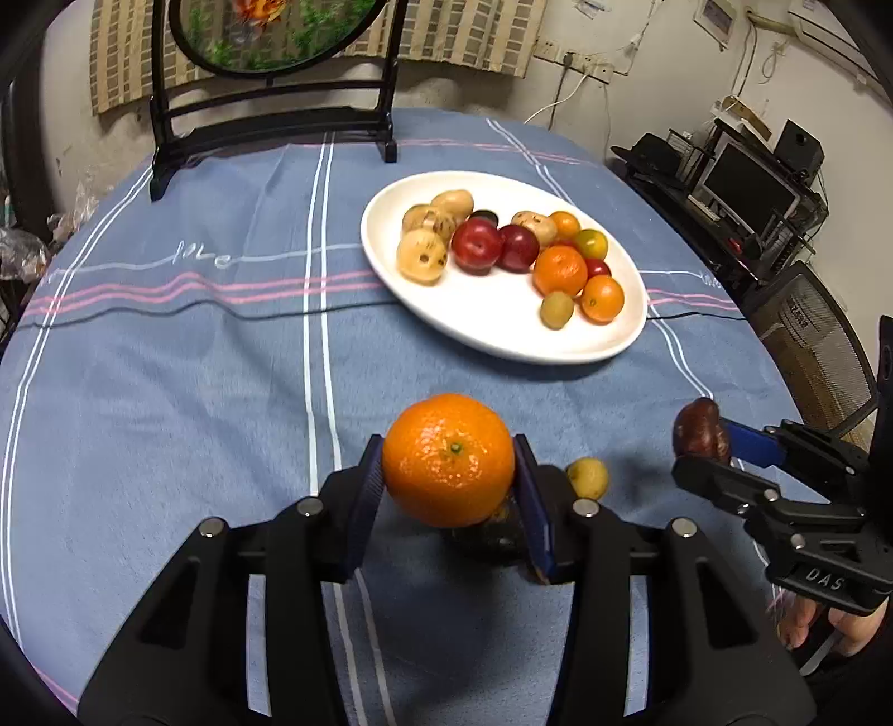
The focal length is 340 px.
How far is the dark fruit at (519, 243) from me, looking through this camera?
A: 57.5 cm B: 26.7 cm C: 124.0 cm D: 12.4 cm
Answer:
B
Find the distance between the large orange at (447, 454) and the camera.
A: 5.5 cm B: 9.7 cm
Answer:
B
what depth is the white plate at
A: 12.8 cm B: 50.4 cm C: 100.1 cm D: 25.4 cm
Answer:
D
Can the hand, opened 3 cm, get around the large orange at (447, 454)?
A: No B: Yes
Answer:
A
